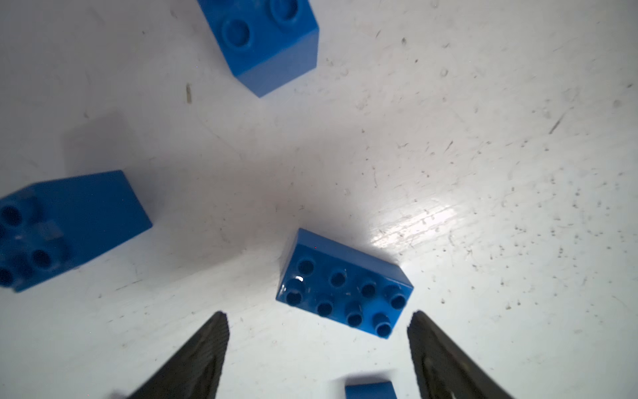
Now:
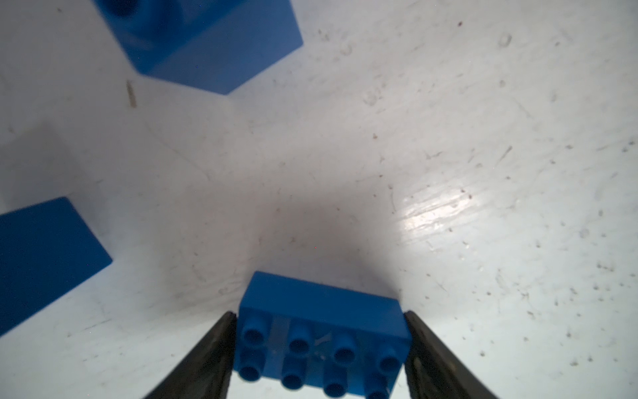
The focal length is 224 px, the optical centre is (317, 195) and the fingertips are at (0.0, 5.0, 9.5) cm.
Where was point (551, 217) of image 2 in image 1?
[481, 191]
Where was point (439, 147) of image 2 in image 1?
[406, 140]
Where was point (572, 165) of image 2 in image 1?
[491, 155]
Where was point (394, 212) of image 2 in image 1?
[376, 186]
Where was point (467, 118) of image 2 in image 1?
[423, 120]
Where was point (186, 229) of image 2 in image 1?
[219, 198]
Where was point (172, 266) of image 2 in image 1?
[203, 230]
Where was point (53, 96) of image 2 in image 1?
[126, 92]
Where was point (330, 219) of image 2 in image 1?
[330, 191]
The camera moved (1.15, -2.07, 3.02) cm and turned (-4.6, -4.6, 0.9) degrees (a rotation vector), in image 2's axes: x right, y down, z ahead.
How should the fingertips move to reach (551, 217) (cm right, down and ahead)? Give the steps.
Match in image 1: (481, 191)
Lens distortion: small
With the camera's turn undone = (481, 191) rotated by (4.6, 4.6, -0.9) degrees = (511, 169)
Disparity in y = 169 - 217 = -48 px
Pixels from centre = 169 - 195 = -26 px
Depth = (focal length * move down - pixels from centre * move ahead) / disparity = (224 * (-2.07) - (-26) * 3.02) / (-48) = (-463.68 - (-78.52)) / (-48) = -385.16 / (-48) = 8.0 cm
Right of the camera = (x - centre x) * depth / focal length = (551 - 317) * 8.0 / 224 = 8.4 cm
Down from the camera = (y - centre y) * depth / focal length = (217 - 195) * 8.0 / 224 = 0.8 cm
From the fingertips = (right, down, depth) - fingertips = (8.4, 0.8, 8.0) - (0.0, 5.0, 9.5) = (8.4, -4.2, -1.5) cm
Between the fingers? no
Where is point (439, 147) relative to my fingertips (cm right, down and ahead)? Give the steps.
Match in image 1: (406, 140)
Lens distortion: small, but non-square pixels can throw off triangulation
Depth by eye ≈ 7.9 cm
Right of the camera = (x - centre x) * depth / focal length = (439 - 317) * 7.9 / 224 = 4.3 cm
Down from the camera = (y - centre y) * depth / focal length = (147 - 195) * 7.9 / 224 = -1.7 cm
From the fingertips = (right, down, depth) - fingertips = (4.3, -1.7, 7.9) - (0.0, 5.0, 9.5) = (4.3, -6.7, -1.6) cm
Between the fingers? no
